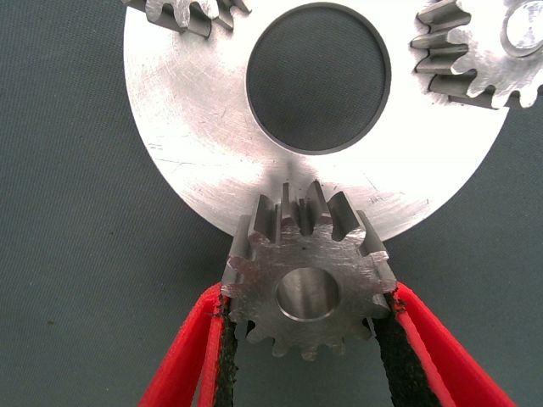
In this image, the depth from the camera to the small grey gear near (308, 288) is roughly 8.5cm.
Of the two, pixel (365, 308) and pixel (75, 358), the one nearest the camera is pixel (365, 308).
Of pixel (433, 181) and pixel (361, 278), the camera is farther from pixel (433, 181).
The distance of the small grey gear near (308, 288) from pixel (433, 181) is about 7.3cm.
